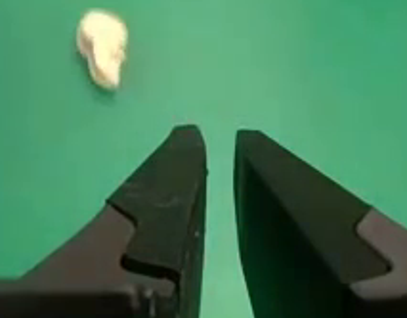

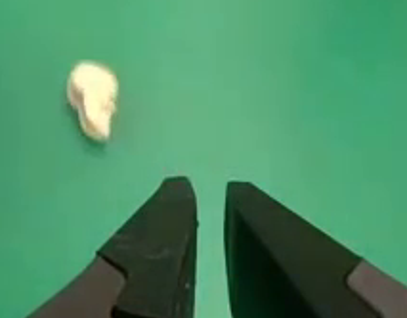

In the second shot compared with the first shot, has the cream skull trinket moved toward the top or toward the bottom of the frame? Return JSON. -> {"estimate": "toward the bottom"}
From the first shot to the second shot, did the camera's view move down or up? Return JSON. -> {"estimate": "up"}
